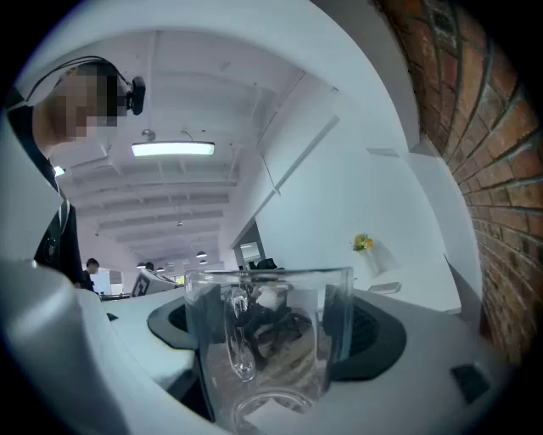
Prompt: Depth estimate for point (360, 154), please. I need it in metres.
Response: 0.86 metres

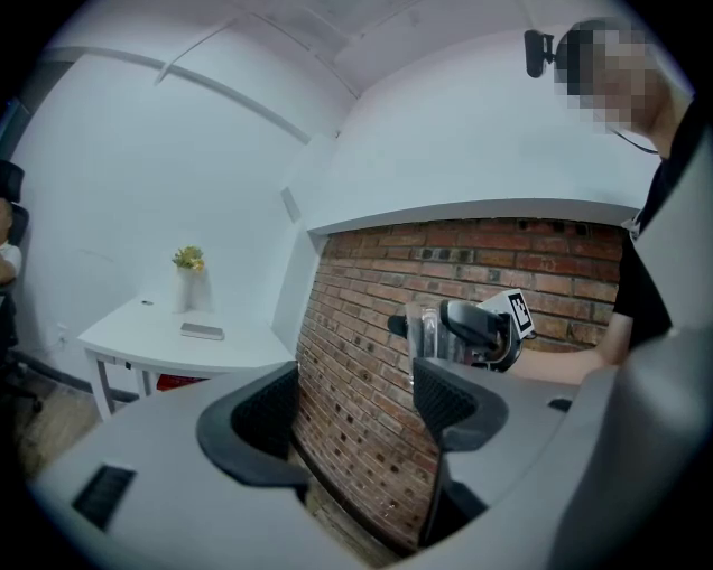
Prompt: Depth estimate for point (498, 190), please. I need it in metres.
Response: 0.33 metres

